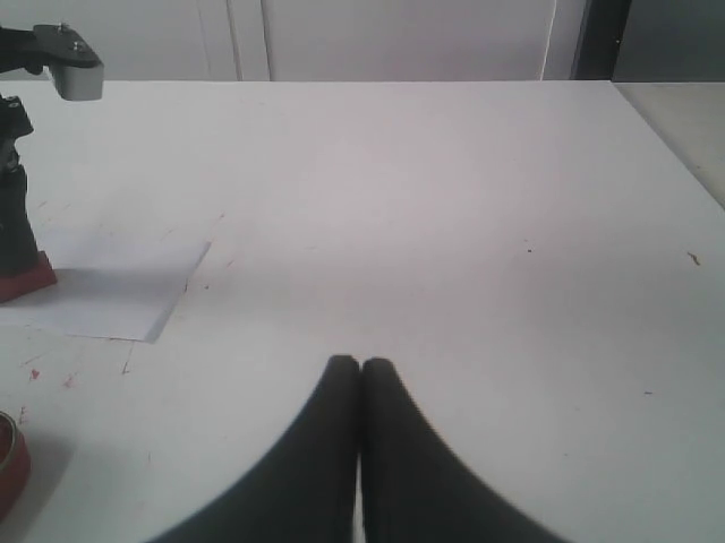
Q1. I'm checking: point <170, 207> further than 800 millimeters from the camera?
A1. no

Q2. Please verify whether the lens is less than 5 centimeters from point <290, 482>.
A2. no

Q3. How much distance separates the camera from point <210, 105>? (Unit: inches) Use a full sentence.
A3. From the viewpoint of this photo, point <210, 105> is 20.4 inches away.

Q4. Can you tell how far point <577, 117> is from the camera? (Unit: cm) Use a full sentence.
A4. Point <577, 117> appears at a camera distance of 46.9 centimeters.

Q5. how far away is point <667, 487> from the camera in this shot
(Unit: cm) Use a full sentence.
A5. Point <667, 487> lies at roughly 20.2 centimeters from the camera.

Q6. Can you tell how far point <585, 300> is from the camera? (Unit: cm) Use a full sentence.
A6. The range from the camera to point <585, 300> is 28.4 centimeters.

